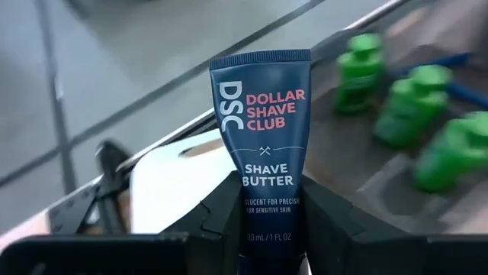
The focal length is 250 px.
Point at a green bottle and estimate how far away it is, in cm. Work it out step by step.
Pixel: (454, 155)
Endpoints: (441, 132), (466, 172)
Span in the image = √((466 − 441)² + (172 − 132)²) = 47 px
Physical span ≈ 3.6 cm
Distance from the camera = focal length × physical span ÷ span in the image = 250 × 3.6 ÷ 47 = 19.1 cm
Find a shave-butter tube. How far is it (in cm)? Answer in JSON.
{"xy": [260, 79], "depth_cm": 8.7}
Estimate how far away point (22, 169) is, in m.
1.513
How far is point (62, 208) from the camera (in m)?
0.292
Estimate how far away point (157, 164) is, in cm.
23.4
